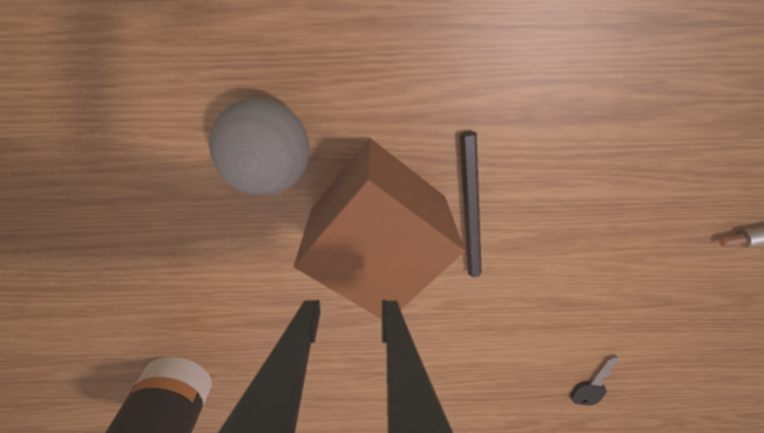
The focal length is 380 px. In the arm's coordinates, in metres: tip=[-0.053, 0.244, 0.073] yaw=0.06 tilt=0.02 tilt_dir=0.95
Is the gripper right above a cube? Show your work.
Cube: pixel (378, 233)
Going straight down, the gripper lands at: (354, 261)
Gap right in the image: about 0.010 m
Gap up in the image: about 0.013 m
Image right, in the arm's axes = (cos(yaw), sin(yaw)) = (cos(0.06), sin(0.06)) = (0.998, 0.060)
Image up, in the arm's axes = (-sin(yaw), cos(yaw)) = (-0.060, 0.998)
Move = gap right * image right + gap up * image up = 0.010 * (0.998, 0.060) + 0.013 * (-0.060, 0.998) = (0.009, 0.014) m
Goal = tip + move = (-0.053, 0.244) + (0.009, 0.014) = (-0.044, 0.258) m
Distance to move = sqrt(0.009^2 + 0.014^2) = 0.017 m
Lined up (within 0.02 m)? 0.017 < 0.02, so yes
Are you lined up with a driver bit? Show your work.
Driver bit: pixel (471, 201)
Going straight down, the gripper lands at: (354, 261)
Gap right in the image: about 0.056 m
Gap up in the image: about 0.005 m
Image right, in the arm's axes = (cos(yaw), sin(yaw)) = (cos(0.06), sin(0.06)) = (0.998, 0.060)
Image up, in the arm's axes = (-sin(yaw), cos(yaw)) = (-0.060, 0.998)
Move = gap right * image right + gap up * image up = 0.056 * (0.998, 0.060) + 0.005 * (-0.060, 0.998) = (0.056, 0.008) m
Goal = tip + move = (-0.053, 0.244) + (0.056, 0.008) = (0.003, 0.252) m
Distance to move = sqrt(0.056^2 + 0.008^2) = 0.057 m
Lined up (within 0.02 m)? 0.057 >= 0.02, so no
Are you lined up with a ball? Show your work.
Ball: pixel (259, 146)
Going straight down, the gripper lands at: (354, 261)
Gap right in the image: about -0.034 m
Gap up in the image: about 0.044 m
Image right, in the arm's axes = (cos(yaw), sin(yaw)) = (cos(0.06), sin(0.06)) = (0.998, 0.060)
Image up, in the arm's axes = (-sin(yaw), cos(yaw)) = (-0.060, 0.998)
Move = gap right * image right + gap up * image up = -0.034 * (0.998, 0.060) + 0.044 * (-0.060, 0.998) = (-0.037, 0.042) m
Goal = tip + move = (-0.053, 0.244) + (-0.037, 0.042) = (-0.090, 0.286) m
Distance to move = sqrt((-0.037)^2 + 0.042^2) = 0.056 m
Lined up (within 0.02 m)? 0.056 >= 0.02, so no
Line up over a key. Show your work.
Key: pixel (594, 386)
Going straight down, the gripper lands at: (354, 261)
Gap right in the image: about 0.161 m
Gap up in the image: about -0.143 m
Image right, in the arm's axes = (cos(yaw), sin(yaw)) = (cos(0.06), sin(0.06)) = (0.998, 0.060)
Image up, in the arm's axes = (-sin(yaw), cos(yaw)) = (-0.060, 0.998)
Move = gap right * image right + gap up * image up = 0.161 * (0.998, 0.060) + (-0.143) * (-0.060, 0.998) = (0.169, -0.133) m
Goal = tip + move = (-0.053, 0.244) + (0.169, -0.133) = (0.116, 0.111) m
Distance to move = sqrt(0.169^2 + (-0.133)^2) = 0.215 m
Lined up already (within 0.02 m)? 0.215 >= 0.02, so no
